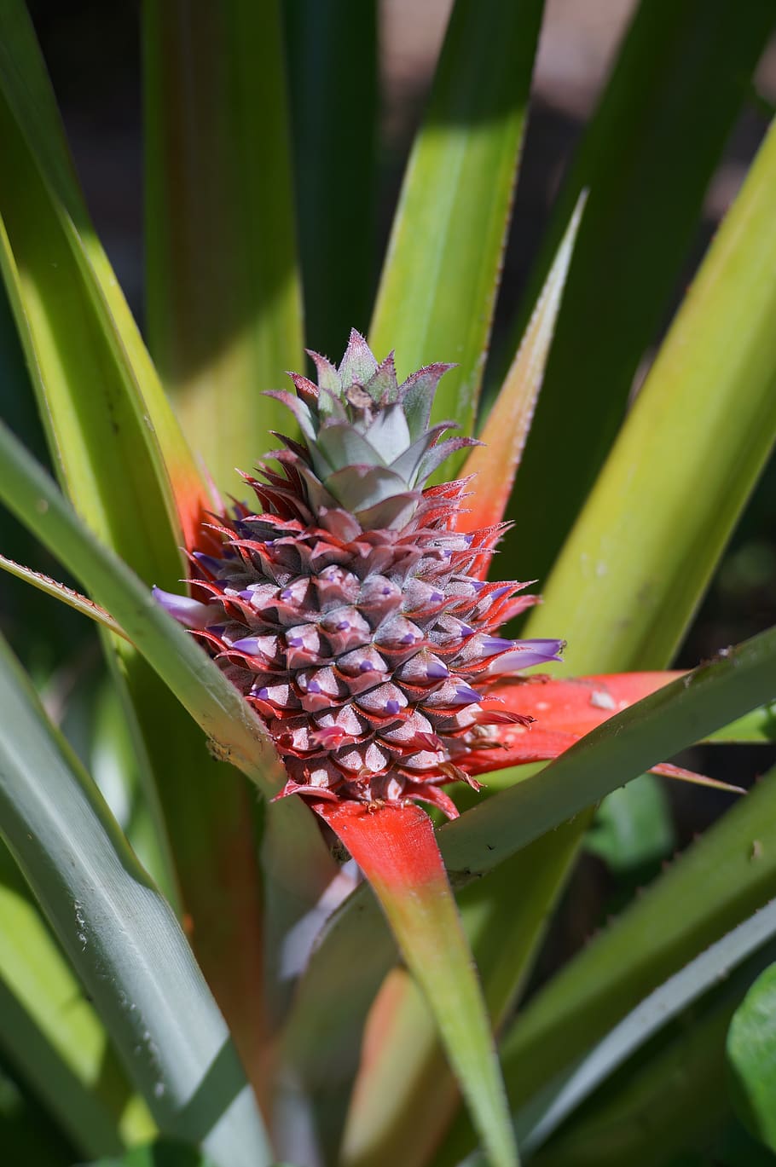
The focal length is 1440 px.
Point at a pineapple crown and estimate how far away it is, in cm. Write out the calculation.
Position in the image: (367, 434)
Edges: (350, 334), (395, 528)
Size in the image = sqrt((395 - 350)^2 + (528 - 334)^2) = 199 px
True size: about 4.7 cm
Distance from the camera = focal length * true size / size in the image = 1440 * 4.7 / 199 = 34.0 cm
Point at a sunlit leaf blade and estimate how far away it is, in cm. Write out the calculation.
Position in the image: (517, 398)
Edges: (475, 528), (582, 195)
Size in the image = sqrt((582 - 475)^2 + (528 - 195)^2) = 350 px
True size: about 9.7 cm
Distance from the camera = focal length * true size / size in the image = 1440 * 9.7 / 350 = 39.9 cm
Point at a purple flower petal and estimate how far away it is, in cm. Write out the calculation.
Position in the image: (529, 655)
Edges: (491, 666), (564, 644)
Size in the image = sqrt((564 - 491)^2 + (666 - 644)^2) = 76 px
True size: about 1.9 cm
Distance from the camera = focal length * true size / size in the image = 1440 * 1.9 / 76 = 36.0 cm
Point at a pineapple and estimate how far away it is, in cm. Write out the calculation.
Position in the image: (361, 594)
Edges: (351, 335), (383, 800)
Size in the image = sqrt((383 - 351)^2 + (800 - 335)^2) = 466 px
True size: about 11.1 cm
Distance from the camera = focal length * true size / size in the image = 1440 * 11.1 / 466 = 34.3 cm
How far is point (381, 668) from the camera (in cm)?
33.9
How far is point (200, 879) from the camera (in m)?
0.432
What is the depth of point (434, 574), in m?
0.348
